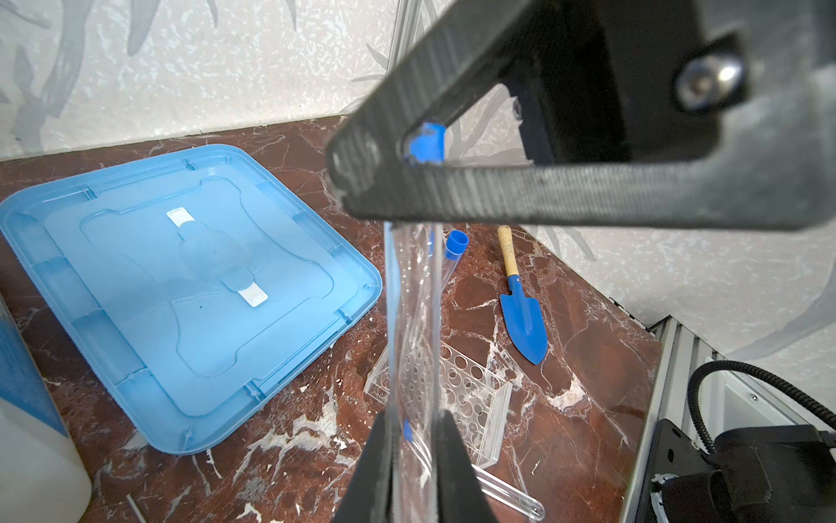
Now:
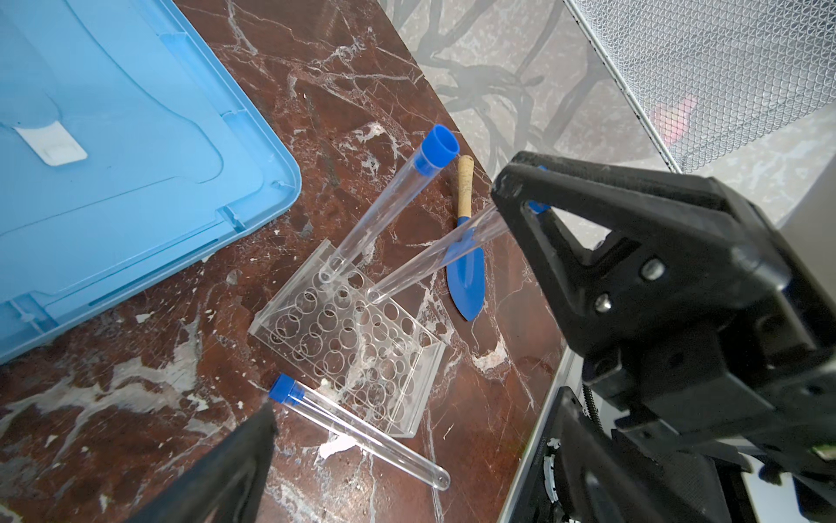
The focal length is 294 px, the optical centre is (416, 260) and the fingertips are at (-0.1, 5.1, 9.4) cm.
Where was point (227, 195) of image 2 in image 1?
[338, 301]
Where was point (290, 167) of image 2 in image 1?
[373, 272]
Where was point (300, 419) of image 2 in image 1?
[411, 454]
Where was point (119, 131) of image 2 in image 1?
[280, 278]
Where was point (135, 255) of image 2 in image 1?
[295, 350]
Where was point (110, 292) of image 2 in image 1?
[286, 374]
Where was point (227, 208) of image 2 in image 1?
[340, 310]
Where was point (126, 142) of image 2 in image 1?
[283, 284]
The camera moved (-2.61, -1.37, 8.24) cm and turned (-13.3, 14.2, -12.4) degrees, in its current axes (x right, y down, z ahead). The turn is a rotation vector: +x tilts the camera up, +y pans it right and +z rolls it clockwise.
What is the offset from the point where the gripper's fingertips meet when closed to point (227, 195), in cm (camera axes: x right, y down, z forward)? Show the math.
In image 1: (338, 301)
Lens distortion: small
Without the rotation = (338, 301) rotated by (13.3, -14.2, 12.4) degrees = (252, 205)
Disparity in x = 252 - 227 = 25 px
Pixels from centre = 252 - 416 = -164 px
Depth = (focal length * move right - pixels from centre * move ahead) / disparity = (294 * (-2.61) - (-164) * 8.24) / 25 = (-767.34 - (-1351.36)) / 25 = 584.02 / 25 = 23.4 cm
Right of the camera: about -15.1 cm
Down from the camera: about -4.9 cm
Offset = (right, down, depth) - fingertips = (-15.1, -4.9, 23.4) - (-0.1, 5.1, 9.4) = (-15.0, -10.0, 14.0) cm
Would the fingertips close on that exact spot? no
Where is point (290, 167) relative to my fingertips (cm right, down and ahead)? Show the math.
In image 1: (373, 272)
Lens distortion: small, but non-square pixels can throw off triangulation
Depth by eye: about 25.8 cm
Right of the camera: about -11.1 cm
Down from the camera: about -7.6 cm
Offset = (right, down, depth) - fingertips = (-11.1, -7.6, 25.8) - (-0.1, 5.1, 9.4) = (-11.0, -12.7, 16.4) cm
Would the fingertips close on that exact spot? no
